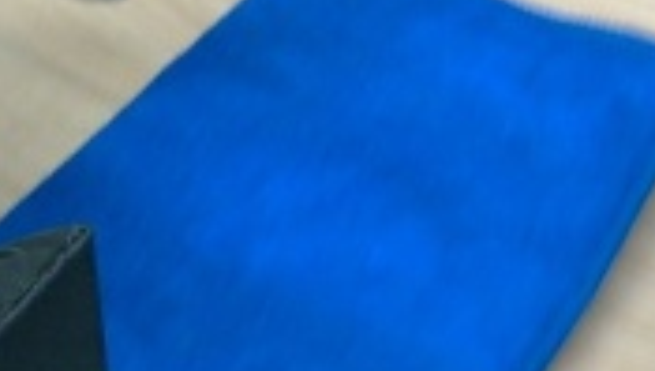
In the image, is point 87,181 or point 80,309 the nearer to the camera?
point 80,309

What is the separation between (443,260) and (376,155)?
0.136ft

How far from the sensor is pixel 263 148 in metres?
0.238

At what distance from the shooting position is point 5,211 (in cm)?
23.9

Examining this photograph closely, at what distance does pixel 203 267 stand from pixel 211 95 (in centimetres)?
6.2

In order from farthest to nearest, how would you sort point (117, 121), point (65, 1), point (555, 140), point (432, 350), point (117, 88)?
point (65, 1) → point (117, 88) → point (117, 121) → point (555, 140) → point (432, 350)

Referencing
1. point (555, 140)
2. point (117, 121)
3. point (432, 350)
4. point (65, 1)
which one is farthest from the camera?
point (65, 1)

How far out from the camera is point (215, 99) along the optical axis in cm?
25.1

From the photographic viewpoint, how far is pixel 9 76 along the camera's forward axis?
28.9 centimetres

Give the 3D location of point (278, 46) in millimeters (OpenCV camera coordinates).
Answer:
(-15, -44, 261)

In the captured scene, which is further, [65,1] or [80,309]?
[65,1]

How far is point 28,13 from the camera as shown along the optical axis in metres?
0.313

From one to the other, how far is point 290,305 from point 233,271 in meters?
0.019

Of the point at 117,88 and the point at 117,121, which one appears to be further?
the point at 117,88

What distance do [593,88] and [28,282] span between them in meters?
0.191

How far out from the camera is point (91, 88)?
0.911 feet

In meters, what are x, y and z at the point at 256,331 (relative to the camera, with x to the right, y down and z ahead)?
(-0.017, 0.036, 0.199)

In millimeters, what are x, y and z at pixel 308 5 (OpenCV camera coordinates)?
(-6, -59, 270)

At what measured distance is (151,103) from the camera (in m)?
0.254

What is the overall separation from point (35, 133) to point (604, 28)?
0.183m

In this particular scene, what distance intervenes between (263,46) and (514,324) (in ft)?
0.403

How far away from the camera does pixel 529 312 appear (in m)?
0.192

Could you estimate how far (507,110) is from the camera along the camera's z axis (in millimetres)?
235
